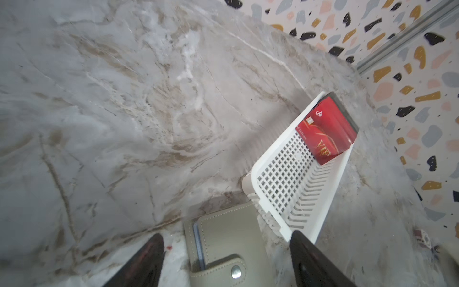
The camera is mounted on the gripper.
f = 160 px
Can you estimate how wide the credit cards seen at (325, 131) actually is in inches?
3.7

